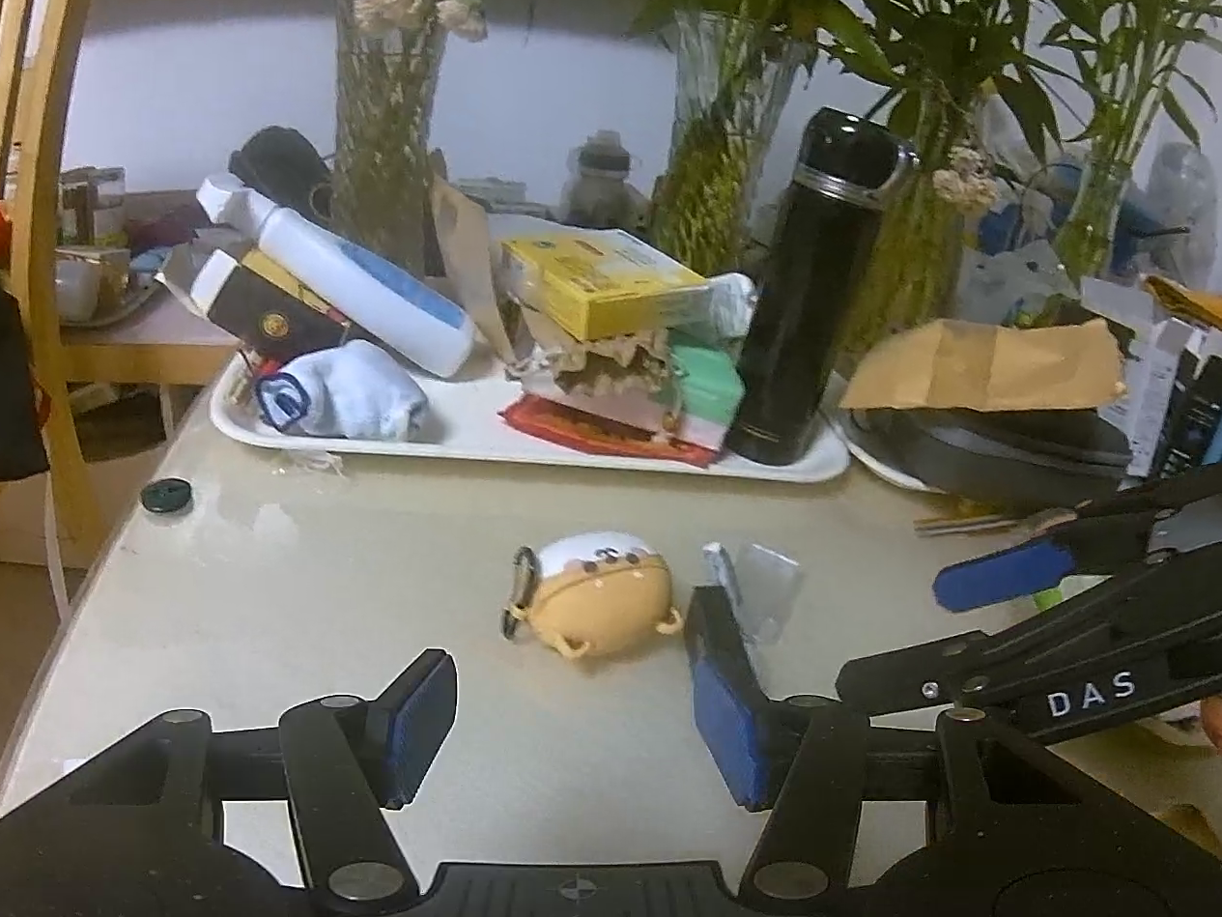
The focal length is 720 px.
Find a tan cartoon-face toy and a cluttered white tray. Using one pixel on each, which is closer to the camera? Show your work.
Tan cartoon-face toy: pixel (595, 594), depth: about 30.1 cm
Cluttered white tray: pixel (467, 429), depth: about 45.0 cm
Comparison: 30.1 < 45.0
Closer to the camera: tan cartoon-face toy
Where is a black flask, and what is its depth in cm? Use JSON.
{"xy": [853, 162], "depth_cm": 36.4}
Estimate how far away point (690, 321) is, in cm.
45.1
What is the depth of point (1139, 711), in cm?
11.3
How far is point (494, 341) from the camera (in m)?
0.511
